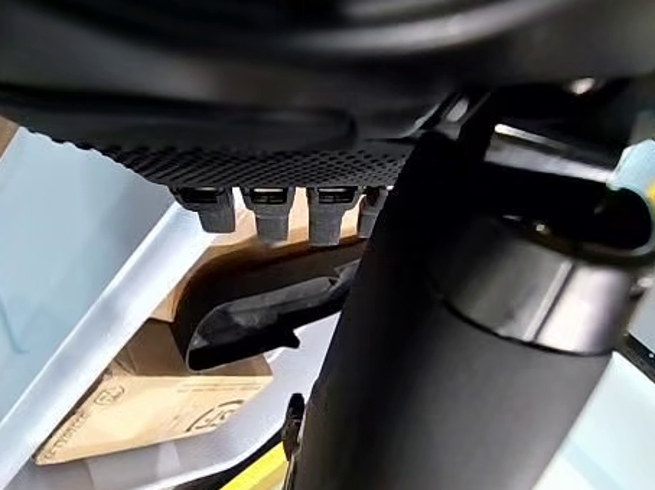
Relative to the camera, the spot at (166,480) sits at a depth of 0.478 meters.
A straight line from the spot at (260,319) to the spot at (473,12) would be 0.447 meters long.
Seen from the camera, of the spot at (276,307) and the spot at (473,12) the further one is the spot at (276,307).
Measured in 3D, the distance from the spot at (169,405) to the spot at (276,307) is 0.149 meters.
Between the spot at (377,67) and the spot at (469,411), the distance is 0.046 meters.
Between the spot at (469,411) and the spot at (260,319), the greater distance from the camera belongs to the spot at (260,319).
